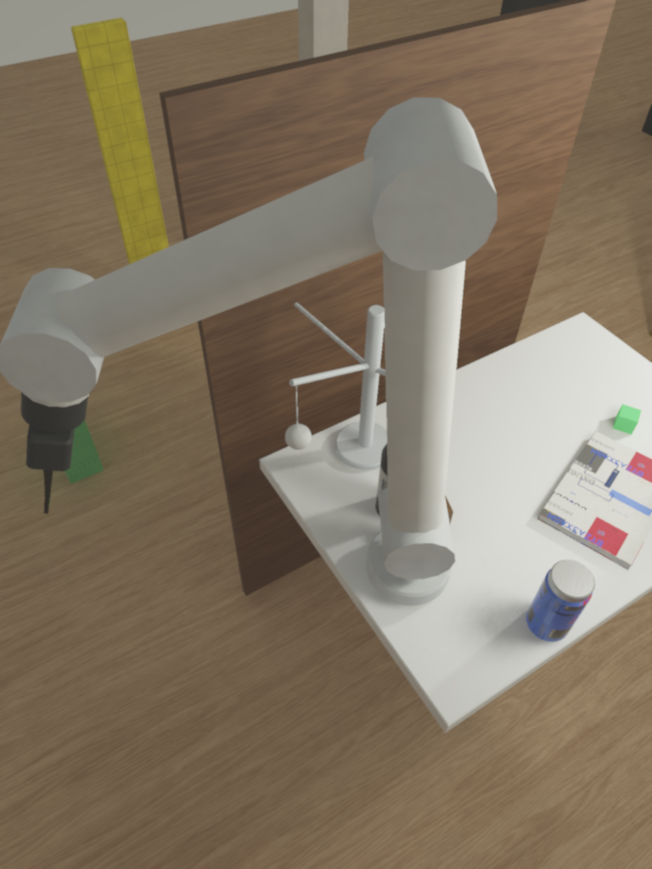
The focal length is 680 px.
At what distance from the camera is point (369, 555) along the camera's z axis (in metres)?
1.03

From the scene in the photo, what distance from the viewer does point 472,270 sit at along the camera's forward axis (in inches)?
56.43

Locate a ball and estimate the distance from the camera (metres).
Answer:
(298,436), 1.010 metres

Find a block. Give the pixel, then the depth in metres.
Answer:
(626, 419), 1.224 metres

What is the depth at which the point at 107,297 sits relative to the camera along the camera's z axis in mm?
658

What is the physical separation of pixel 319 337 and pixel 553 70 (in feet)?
2.03

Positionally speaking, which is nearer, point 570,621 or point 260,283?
point 260,283

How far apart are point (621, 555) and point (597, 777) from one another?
2.652ft

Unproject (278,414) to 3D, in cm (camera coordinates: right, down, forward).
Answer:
(-9.9, -4.1, 140.3)

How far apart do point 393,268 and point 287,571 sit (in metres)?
1.40

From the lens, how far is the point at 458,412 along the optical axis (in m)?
1.28

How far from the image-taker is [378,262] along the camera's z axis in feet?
4.14

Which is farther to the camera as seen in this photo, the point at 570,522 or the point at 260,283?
the point at 570,522

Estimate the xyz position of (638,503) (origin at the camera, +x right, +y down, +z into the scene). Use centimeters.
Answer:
(51.8, 11.5, 112.3)

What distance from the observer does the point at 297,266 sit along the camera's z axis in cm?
59.9

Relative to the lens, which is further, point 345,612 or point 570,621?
point 345,612

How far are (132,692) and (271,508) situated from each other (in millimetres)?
582

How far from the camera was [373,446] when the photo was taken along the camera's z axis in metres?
1.20

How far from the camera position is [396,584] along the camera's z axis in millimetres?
999
